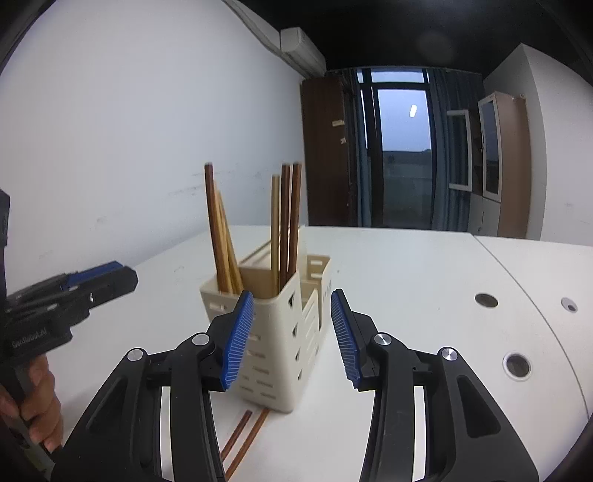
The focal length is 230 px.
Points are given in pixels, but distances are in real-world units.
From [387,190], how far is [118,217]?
9.849 ft

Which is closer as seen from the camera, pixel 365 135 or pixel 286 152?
pixel 286 152

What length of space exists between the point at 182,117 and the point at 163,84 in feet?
0.65

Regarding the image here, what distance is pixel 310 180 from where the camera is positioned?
87.44 inches

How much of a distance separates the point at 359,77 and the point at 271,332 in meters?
3.40

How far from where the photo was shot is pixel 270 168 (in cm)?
158.7

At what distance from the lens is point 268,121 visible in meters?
1.49

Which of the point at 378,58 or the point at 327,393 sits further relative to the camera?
the point at 378,58

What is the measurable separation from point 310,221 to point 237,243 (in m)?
1.62

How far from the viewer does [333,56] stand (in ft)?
6.93

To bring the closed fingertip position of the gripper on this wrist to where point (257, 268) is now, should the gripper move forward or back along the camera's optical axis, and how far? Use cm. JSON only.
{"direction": "forward", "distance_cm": 7.8}

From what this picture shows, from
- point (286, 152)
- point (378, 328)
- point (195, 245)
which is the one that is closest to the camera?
point (378, 328)

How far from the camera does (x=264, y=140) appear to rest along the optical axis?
147.4 centimetres

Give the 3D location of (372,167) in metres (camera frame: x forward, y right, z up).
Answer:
(2.829, 1.008, 1.032)

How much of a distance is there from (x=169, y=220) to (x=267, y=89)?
125.5 centimetres

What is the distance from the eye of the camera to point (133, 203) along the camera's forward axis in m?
0.68

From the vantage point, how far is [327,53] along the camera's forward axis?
205.7cm

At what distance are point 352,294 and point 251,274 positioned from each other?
278mm

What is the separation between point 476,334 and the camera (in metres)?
0.26

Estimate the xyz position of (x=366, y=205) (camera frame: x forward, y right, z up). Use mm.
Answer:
(2942, 933, 520)

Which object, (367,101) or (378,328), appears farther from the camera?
(367,101)

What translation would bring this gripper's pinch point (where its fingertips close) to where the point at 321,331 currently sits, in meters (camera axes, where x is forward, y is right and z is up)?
(0.169, 0.032, -0.084)

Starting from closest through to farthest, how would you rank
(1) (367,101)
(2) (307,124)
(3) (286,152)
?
(3) (286,152) → (2) (307,124) → (1) (367,101)

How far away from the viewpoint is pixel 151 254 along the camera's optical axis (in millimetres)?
768

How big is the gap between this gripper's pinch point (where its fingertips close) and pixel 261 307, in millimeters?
41

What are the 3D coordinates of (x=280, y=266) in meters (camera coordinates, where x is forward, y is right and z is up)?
(0.194, -0.014, -0.019)

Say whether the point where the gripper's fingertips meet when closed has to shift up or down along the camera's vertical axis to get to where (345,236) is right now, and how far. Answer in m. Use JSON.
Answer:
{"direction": "up", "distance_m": 0.063}
